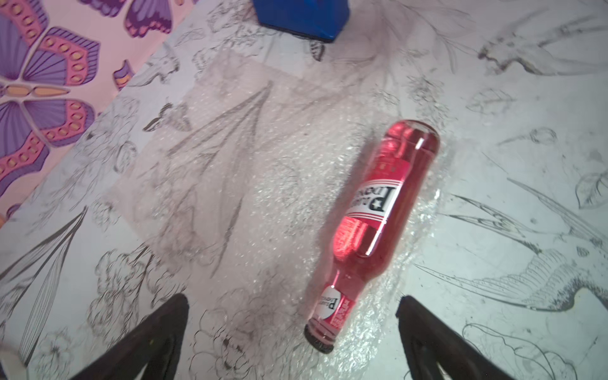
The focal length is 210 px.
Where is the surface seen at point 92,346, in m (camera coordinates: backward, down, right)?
(-0.255, 0.180, -0.244)

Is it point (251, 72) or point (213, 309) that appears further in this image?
point (251, 72)

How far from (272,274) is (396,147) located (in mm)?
182

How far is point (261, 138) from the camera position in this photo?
301 millimetres

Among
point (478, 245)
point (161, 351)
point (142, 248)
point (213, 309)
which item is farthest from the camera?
point (142, 248)

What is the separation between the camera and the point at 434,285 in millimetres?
206

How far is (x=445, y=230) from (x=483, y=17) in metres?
0.29

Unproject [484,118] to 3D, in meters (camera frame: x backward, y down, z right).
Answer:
(-0.247, -0.073, 0.218)

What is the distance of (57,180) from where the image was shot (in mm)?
359

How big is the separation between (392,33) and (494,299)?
1.086 feet

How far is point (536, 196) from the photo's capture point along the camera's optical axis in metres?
0.21

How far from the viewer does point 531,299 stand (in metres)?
0.19

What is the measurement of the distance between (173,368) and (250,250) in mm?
170

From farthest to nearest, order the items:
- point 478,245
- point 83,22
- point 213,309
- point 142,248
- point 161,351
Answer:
point 83,22
point 142,248
point 213,309
point 478,245
point 161,351

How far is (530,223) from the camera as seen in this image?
0.674 ft

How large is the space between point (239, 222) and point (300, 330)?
0.13 m

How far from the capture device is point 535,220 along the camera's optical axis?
0.20 meters

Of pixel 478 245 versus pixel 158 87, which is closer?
pixel 478 245

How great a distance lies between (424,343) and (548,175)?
25.9 centimetres

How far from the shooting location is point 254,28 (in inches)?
15.01

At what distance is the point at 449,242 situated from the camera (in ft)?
0.70

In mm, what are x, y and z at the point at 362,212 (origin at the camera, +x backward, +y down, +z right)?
(-196, 22, 61)

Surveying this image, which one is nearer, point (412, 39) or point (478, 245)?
point (478, 245)
